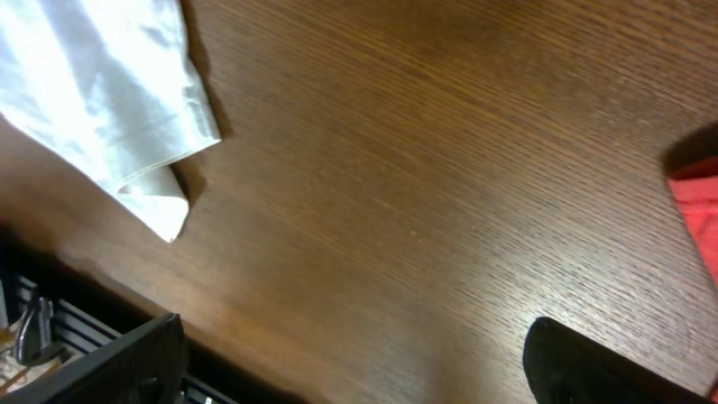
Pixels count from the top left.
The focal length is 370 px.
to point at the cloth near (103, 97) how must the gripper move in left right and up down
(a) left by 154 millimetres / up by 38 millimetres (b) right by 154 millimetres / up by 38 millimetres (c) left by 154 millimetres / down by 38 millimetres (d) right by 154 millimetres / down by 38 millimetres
a
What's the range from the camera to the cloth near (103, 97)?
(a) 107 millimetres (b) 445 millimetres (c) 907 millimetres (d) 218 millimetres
d
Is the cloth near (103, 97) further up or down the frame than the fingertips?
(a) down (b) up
b
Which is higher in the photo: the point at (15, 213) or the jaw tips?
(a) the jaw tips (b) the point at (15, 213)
b
